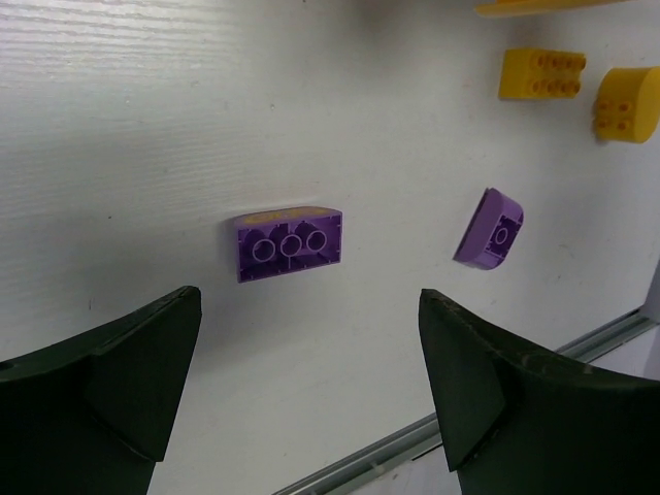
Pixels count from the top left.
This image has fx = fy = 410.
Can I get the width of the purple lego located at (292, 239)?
Approximately 3 centimetres.
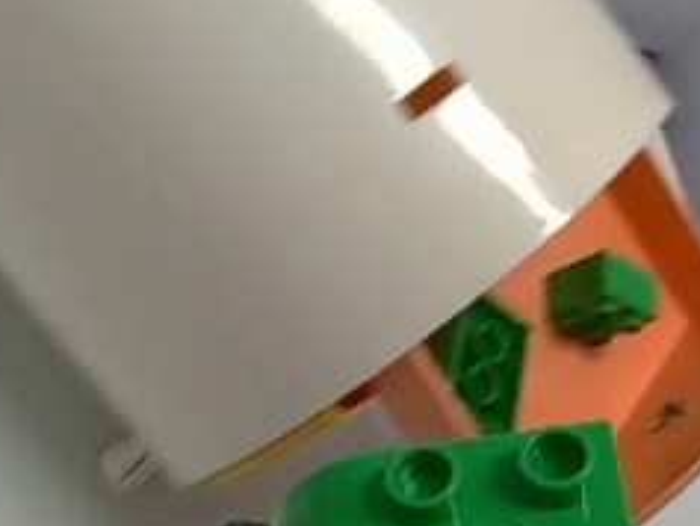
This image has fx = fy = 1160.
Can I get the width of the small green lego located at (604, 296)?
Approximately 3 centimetres.
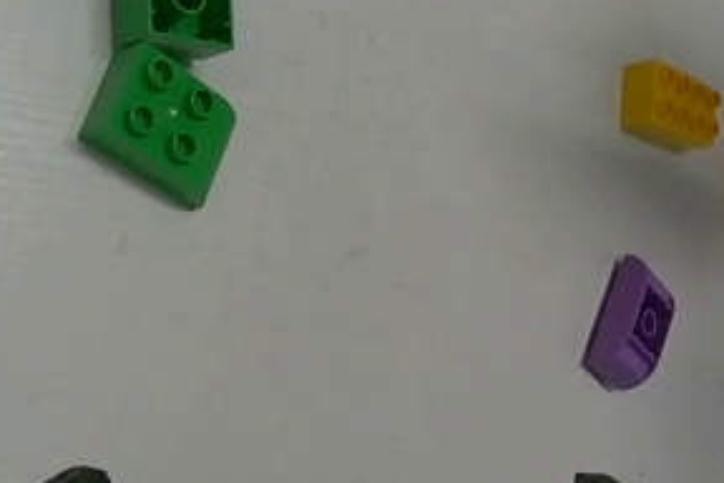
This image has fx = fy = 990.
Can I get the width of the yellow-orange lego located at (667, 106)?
Approximately 4 centimetres.
